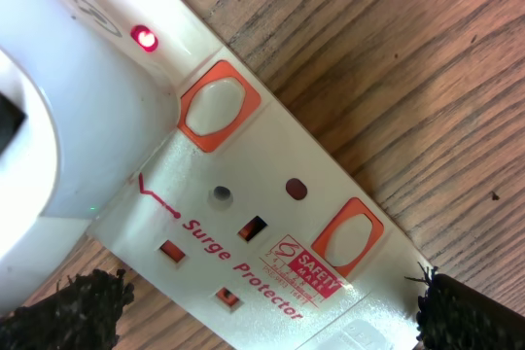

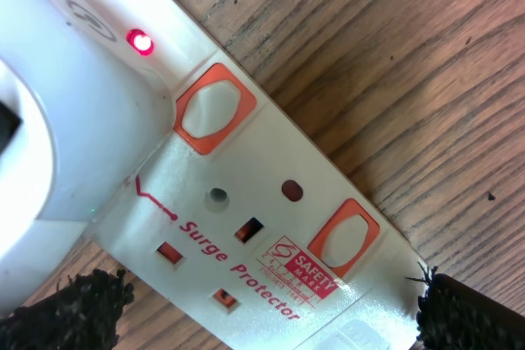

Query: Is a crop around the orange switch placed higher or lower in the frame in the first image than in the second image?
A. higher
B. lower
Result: B
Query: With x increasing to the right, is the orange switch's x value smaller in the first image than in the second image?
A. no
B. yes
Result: A
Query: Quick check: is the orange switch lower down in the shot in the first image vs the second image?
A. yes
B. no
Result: A
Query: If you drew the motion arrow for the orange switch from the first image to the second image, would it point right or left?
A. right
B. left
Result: B
